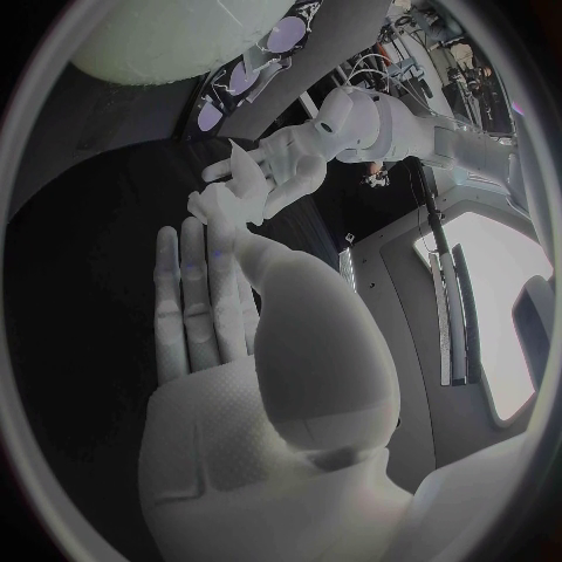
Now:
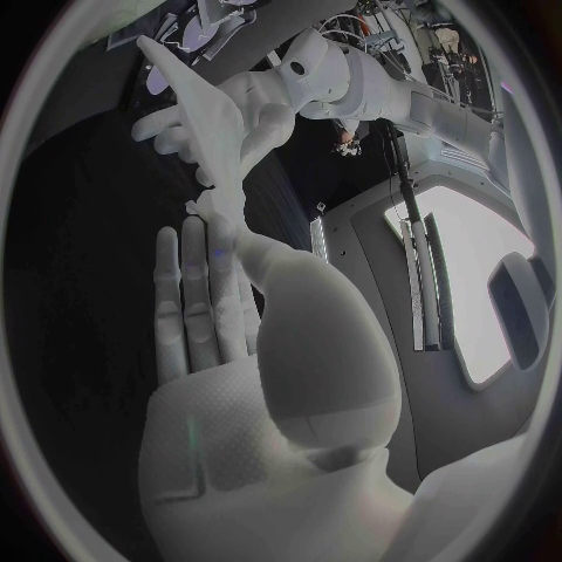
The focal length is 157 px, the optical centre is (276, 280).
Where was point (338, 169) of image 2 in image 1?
[367, 199]
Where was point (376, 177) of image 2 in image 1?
[404, 206]
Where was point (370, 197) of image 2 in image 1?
[399, 227]
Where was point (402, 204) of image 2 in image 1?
[430, 235]
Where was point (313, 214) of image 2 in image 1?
[342, 245]
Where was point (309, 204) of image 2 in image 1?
[338, 235]
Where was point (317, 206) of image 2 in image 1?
[346, 237]
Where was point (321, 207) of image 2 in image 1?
[350, 238]
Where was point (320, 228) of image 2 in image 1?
[348, 259]
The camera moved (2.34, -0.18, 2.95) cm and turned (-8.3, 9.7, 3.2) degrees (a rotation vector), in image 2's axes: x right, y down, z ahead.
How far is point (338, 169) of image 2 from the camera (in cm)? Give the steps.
Same point in image 1: (367, 199)
Lens distortion: too large to triangulate
Depth by eye ≈ 236.3 cm
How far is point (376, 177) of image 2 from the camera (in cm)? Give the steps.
Same point in image 1: (404, 206)
Lens distortion: too large to triangulate
Depth by eye ≈ 223.0 cm
